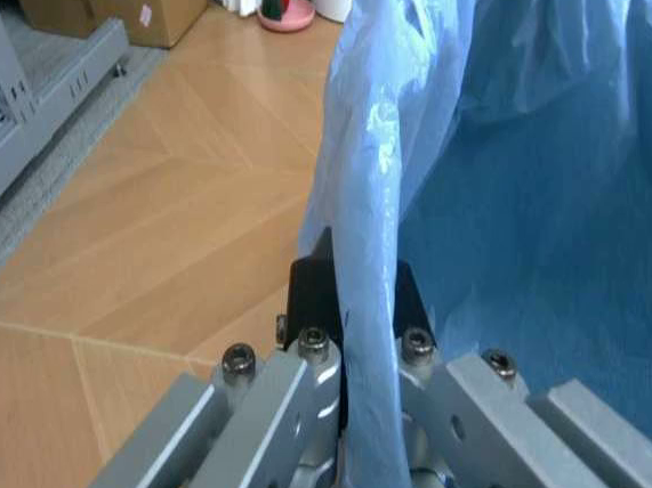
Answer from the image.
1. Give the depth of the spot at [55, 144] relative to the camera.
Roughly 31.8 in
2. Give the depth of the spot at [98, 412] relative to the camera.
Roughly 19.1 in
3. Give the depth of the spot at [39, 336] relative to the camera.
Roughly 21.3 in
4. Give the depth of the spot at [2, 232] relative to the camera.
Roughly 25.5 in
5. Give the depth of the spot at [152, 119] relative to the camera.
Roughly 35.5 in
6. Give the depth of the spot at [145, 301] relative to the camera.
Roughly 23.3 in
